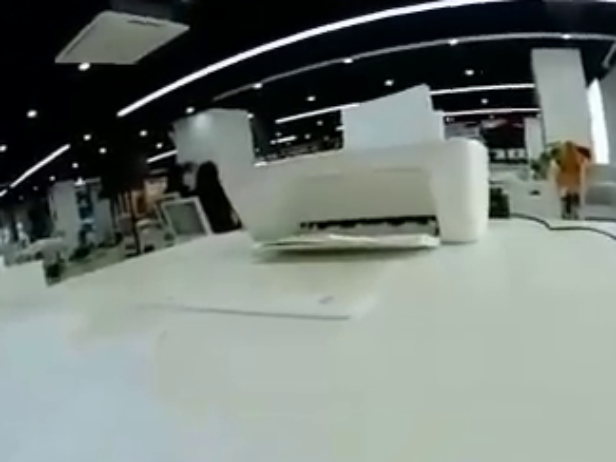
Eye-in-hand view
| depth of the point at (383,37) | 4.68 meters |
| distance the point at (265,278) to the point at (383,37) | 5.02 meters |
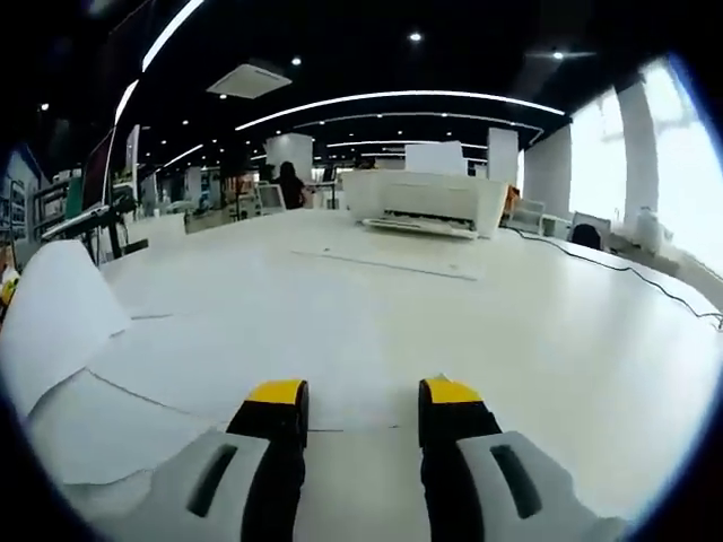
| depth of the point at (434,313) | 0.21 meters |
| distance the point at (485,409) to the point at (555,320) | 0.19 meters |
